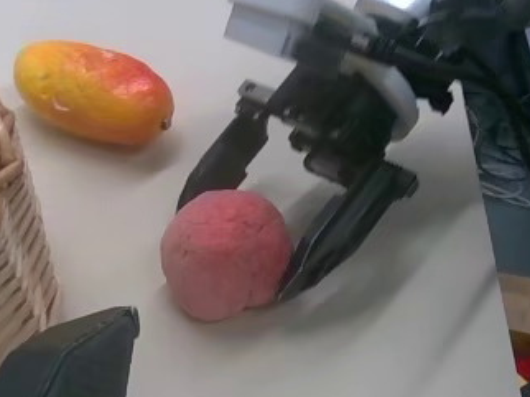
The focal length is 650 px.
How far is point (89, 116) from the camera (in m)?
0.36
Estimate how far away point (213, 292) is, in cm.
28.1
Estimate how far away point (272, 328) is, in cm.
29.5
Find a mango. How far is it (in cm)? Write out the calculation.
Position in the image: (99, 94)
Edges: (81, 135), (104, 49)
Size in the image = √((104 − 81)² + (135 − 49)²) = 89 px
Actual size ≈ 5.2 cm
Depth = focal length × actual size ÷ size in the image = 650 × 5.2 ÷ 89 = 38.0 cm
